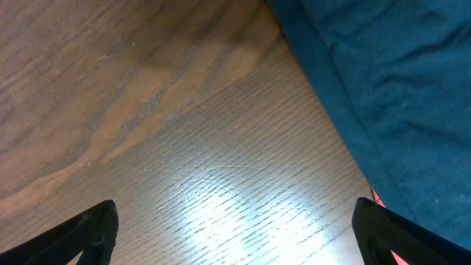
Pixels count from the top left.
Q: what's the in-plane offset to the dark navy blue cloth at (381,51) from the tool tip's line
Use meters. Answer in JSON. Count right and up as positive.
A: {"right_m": 0.099, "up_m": 0.054}
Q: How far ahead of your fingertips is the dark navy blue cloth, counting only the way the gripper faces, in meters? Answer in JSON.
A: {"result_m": 0.097}
